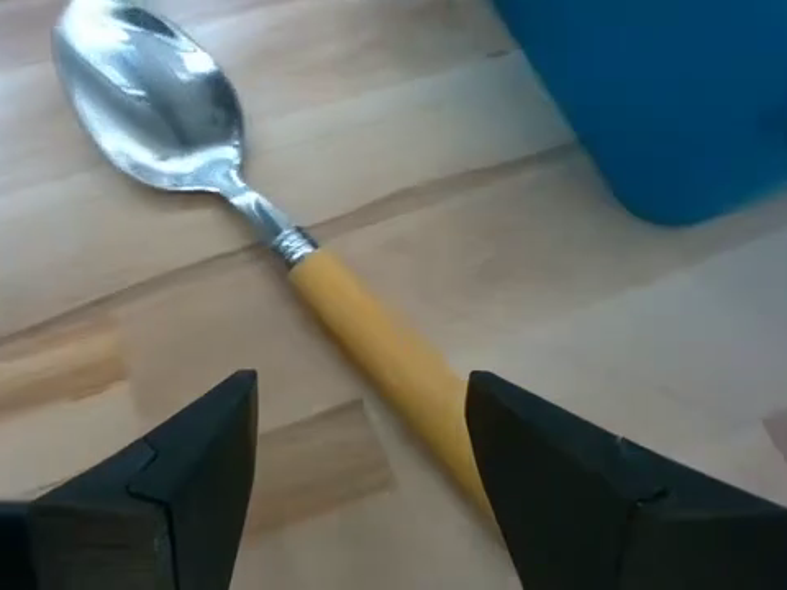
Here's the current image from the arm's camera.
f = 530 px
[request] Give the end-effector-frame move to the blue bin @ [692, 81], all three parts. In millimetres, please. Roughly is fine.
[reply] Move the gripper 78mm to the right, 62mm up and 37mm forward.
